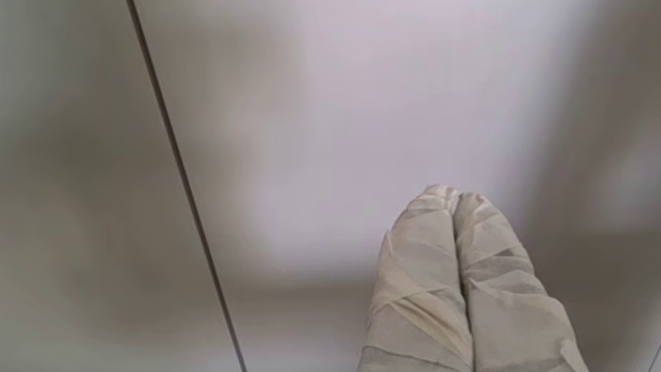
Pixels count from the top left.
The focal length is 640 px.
- Estimate the camera's range to point (622, 259). (Unit: centimeters) Round it. Say it as you would aloud.
- Fifty-nine centimetres
- Depth of point (230, 260) from the viewer (centimeters)? Round it. Say it as you would aloud.
- Fifty-four centimetres
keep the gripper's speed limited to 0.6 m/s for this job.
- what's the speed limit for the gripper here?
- the gripper's speed limit is 0.6 m/s.
- Estimate how far from the lens point (535, 62) is. (Unit: centimeters) Round it. Say it as you would aloud.
- Forty-four centimetres
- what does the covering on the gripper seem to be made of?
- strips of pale tape
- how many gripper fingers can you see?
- two
- Depth to the spot located at (356, 81), please. (Unit: centimeters) Round it. Say it as you would aloud.
- Forty-four centimetres
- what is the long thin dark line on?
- it's on the shiny pale surface.
